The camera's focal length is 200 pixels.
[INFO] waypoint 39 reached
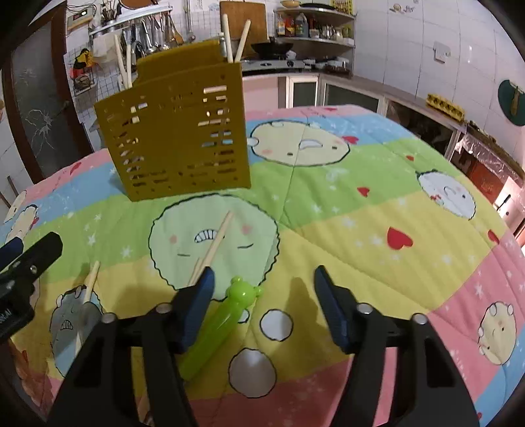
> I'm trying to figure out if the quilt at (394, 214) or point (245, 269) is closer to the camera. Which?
point (245, 269)
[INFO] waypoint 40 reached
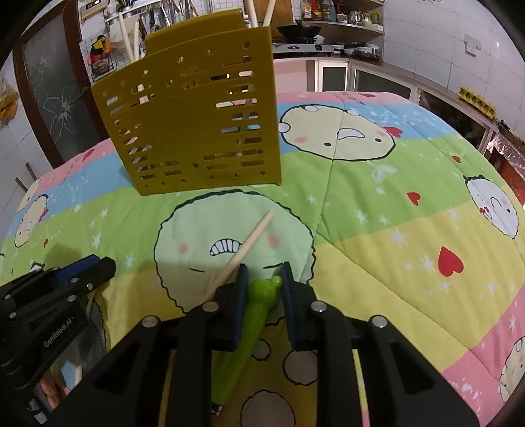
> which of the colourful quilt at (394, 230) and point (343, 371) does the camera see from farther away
the colourful quilt at (394, 230)
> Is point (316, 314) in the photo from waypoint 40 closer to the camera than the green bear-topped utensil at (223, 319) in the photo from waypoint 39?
yes
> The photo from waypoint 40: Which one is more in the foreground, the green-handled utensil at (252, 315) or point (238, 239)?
the green-handled utensil at (252, 315)
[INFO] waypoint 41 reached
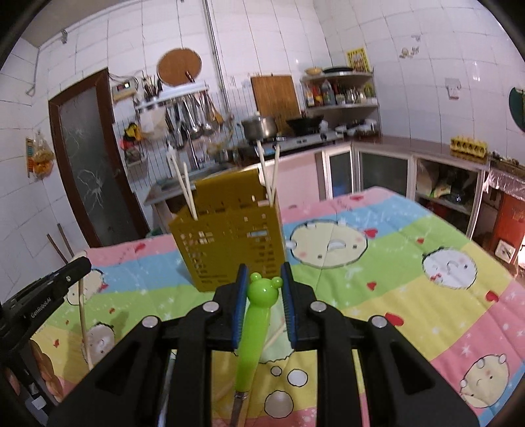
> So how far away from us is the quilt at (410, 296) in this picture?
about 19.6 centimeters
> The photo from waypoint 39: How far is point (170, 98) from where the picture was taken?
about 14.2 centimeters
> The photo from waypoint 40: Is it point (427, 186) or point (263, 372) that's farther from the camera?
point (427, 186)
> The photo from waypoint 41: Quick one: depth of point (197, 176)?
about 124.6 centimeters
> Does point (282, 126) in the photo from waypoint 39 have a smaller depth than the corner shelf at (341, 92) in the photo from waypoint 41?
yes
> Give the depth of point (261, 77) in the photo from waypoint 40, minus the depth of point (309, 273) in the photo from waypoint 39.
-2.9 centimeters
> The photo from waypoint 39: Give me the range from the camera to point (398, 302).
about 11.5 centimeters
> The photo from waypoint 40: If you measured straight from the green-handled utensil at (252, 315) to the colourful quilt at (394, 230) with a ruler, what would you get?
about 11.4 centimeters
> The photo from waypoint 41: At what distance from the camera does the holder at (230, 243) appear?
about 26.5 centimeters
